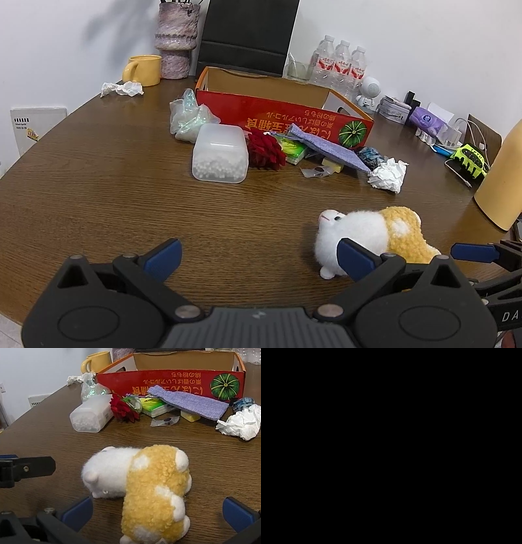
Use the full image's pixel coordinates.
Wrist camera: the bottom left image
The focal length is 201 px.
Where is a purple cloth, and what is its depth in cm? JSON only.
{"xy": [190, 403], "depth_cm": 33.9}
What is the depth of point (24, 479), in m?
0.268
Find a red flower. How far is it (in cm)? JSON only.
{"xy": [123, 409], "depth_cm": 33.8}
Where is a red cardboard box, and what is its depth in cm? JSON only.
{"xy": [171, 383], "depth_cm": 39.5}
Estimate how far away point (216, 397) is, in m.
0.387
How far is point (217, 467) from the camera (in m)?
0.247
